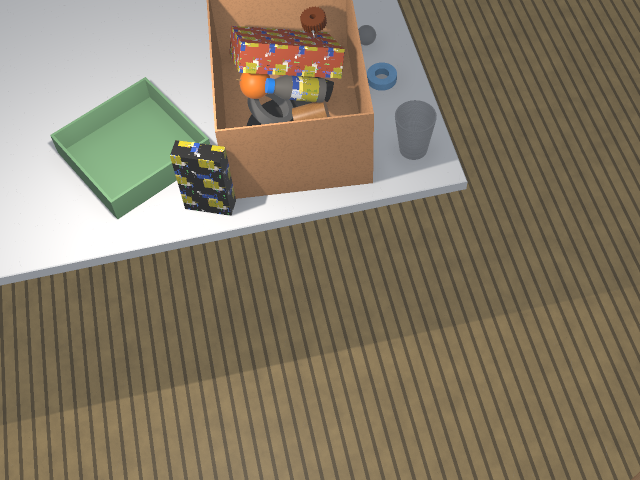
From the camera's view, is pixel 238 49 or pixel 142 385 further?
pixel 142 385

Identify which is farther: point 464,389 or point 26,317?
point 26,317

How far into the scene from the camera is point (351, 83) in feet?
6.77

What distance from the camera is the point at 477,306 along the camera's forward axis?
2479mm

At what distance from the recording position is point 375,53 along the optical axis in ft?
6.94

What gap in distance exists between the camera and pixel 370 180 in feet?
6.25

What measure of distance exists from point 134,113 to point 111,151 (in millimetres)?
112

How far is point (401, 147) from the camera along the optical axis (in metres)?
1.93

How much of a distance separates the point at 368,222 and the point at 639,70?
1.03 m

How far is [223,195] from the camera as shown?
71.89 inches

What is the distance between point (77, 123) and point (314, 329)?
85.8 cm

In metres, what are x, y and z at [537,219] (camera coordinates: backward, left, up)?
(-2.623, -0.619, 0.058)

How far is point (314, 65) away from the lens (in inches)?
73.31

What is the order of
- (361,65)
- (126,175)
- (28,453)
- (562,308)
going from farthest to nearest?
(562,308) > (28,453) > (126,175) > (361,65)

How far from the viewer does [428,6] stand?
3106mm

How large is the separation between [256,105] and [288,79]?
13.6 cm

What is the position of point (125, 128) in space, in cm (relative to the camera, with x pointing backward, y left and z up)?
(-201.9, 42.6, 24.4)
